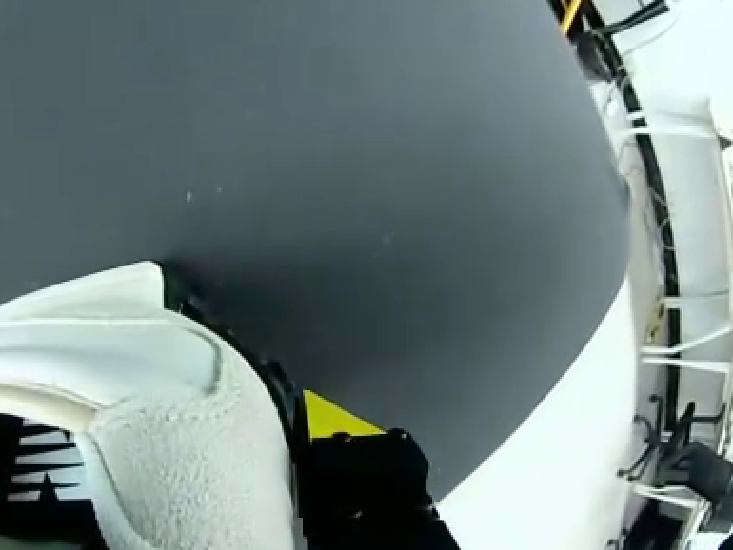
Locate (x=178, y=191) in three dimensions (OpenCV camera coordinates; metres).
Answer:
(-0.076, -0.034, 0.149)

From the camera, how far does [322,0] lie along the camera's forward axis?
18.7 centimetres

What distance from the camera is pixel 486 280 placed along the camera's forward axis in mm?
241

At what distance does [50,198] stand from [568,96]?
0.398 meters

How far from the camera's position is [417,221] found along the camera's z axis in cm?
21.3

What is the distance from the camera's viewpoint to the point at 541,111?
0.288m

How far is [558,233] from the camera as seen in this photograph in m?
0.289

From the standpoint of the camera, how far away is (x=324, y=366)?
0.602 ft

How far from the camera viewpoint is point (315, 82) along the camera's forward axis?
182mm

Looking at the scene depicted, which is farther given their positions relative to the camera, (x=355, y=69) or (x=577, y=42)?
(x=577, y=42)

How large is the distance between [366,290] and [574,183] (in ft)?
0.748

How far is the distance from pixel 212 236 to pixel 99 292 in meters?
0.059

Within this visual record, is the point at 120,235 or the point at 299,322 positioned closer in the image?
the point at 120,235

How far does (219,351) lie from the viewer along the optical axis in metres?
0.089

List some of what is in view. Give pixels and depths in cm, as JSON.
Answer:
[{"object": "shoe", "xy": [141, 412], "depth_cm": 6.2}]

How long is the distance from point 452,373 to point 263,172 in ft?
0.495

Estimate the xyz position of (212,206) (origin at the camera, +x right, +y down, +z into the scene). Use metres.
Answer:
(-0.063, -0.029, 0.157)

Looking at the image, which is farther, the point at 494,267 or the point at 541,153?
the point at 541,153
